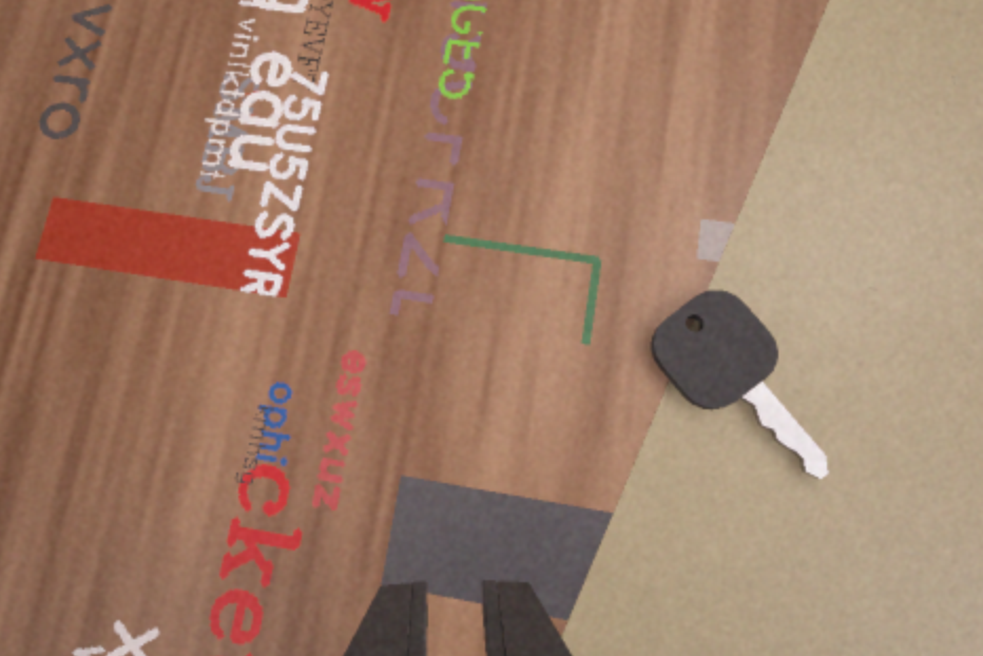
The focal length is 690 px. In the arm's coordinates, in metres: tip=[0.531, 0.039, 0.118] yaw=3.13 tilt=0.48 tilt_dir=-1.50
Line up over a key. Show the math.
Key: pixel (730, 368)
Going straight down, the gripper lands at: (461, 573)
Error right in the picture ≈ 0.061 m
Error up in the picture ≈ 0.043 m
Picture right, in the arm's axes = (cos(yaw), sin(yaw)) = (cos(3.13), sin(3.13)) = (-1.000, 0.012)
Picture up, in the arm's axes = (-sin(yaw), cos(yaw)) = (-0.012, -1.000)
Move = error right · picture right + error up · picture up = 0.061 · (-1.000, 0.012) + 0.043 · (-0.012, -1.000) = (-0.062, -0.042) m
New position = tip + move = (0.531, 0.039) + (-0.062, -0.042) = (0.469, -0.003) m
Length of the move = √((-0.062)² + (-0.042)²) = 0.075 m
Already lined up (within 0.02 m)? 0.075 ≥ 0.02, so no
